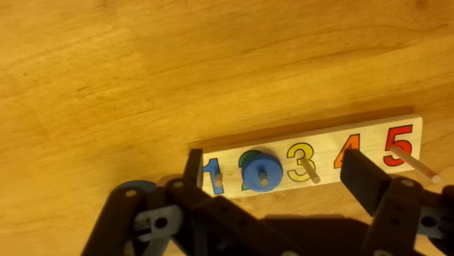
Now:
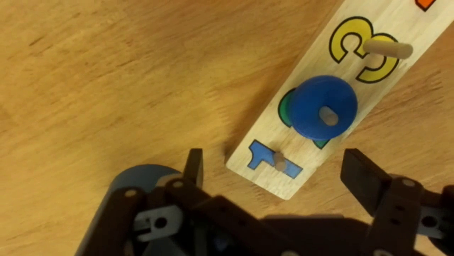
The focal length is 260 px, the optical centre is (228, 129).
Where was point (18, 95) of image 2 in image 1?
[58, 120]
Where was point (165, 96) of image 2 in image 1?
[165, 136]
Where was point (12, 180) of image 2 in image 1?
[33, 179]
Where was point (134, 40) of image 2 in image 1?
[151, 99]
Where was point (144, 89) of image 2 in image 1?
[152, 130]
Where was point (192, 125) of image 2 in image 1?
[180, 158]
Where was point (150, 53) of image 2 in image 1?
[161, 108]
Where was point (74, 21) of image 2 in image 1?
[113, 81]
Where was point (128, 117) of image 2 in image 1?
[136, 146]
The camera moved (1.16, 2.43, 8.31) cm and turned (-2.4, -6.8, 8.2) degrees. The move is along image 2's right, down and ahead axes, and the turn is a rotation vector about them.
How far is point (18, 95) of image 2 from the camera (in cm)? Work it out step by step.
In image 1: (58, 120)
Lens distortion: small
With the camera's turn undone = (58, 120) rotated by (2.4, 6.8, -8.2) degrees = (99, 131)
Parallax in x = 99 - 18 = 81 px
Pixels from centre = 99 - 228 = -129 px
Depth = (focal length * move right - pixels from centre * move ahead) / parallax = (260 * 1.16 - (-129) * 8.31) / 81 = (301.6 - (-1071.99)) / 81 = 1373.59 / 81 = 17.0 cm
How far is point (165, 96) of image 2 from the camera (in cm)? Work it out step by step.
In image 1: (165, 136)
Lens distortion: small
With the camera's turn undone = (165, 136) rotated by (2.4, 6.8, -8.2) degrees = (198, 132)
Parallax in y = 132 - 96 = 36 px
Pixels from centre = 132 - 129 = 3 px
Depth = (focal length * move down - pixels from centre * move ahead) / parallax = (260 * 2.43 - 3 * 8.31) / 36 = (631.8 - 24.93) / 36 = 606.87 / 36 = 16.9 cm
